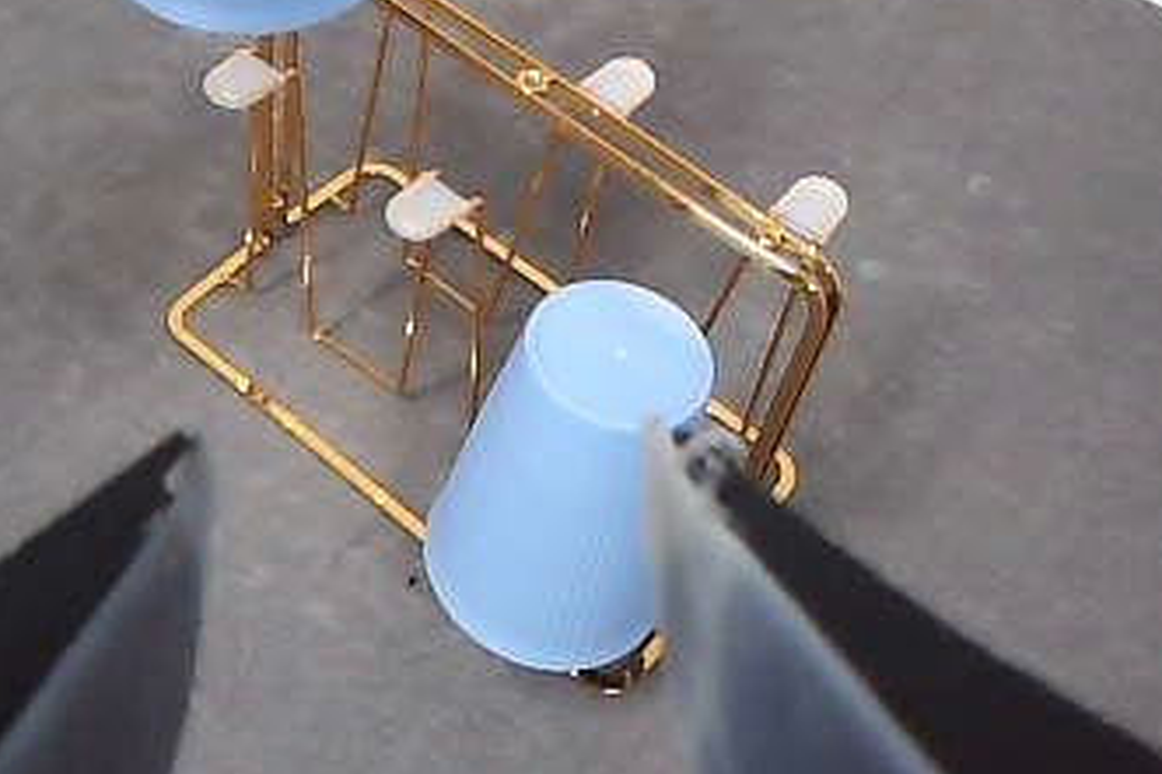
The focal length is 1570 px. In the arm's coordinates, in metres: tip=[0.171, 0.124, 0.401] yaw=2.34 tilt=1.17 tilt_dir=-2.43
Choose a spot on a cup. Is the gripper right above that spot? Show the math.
Cup: pixel (537, 548)
Spot straight below the gripper: below the image
Offset right in the image ≈ 0.070 m
Offset up in the image ≈ 0.177 m
Image right, in the arm's axes = (cos(yaw), sin(yaw)) = (cos(2.34), sin(2.34)) = (-0.696, 0.718)
Image up, in the arm's axes = (-sin(yaw), cos(yaw)) = (-0.718, -0.696)
Move = offset right × image right + offset up × image up = 0.070 × (-0.696, 0.718) + 0.177 × (-0.718, -0.696) = (-0.176, -0.073) m
Target = tip + move = (0.171, 0.124) + (-0.176, -0.073) = (-0.005, 0.051) m
Distance to move = √((-0.176)² + (-0.073)²) = 0.191 m
Lined up (within 0.02 m)? 0.191 ≥ 0.02, so no
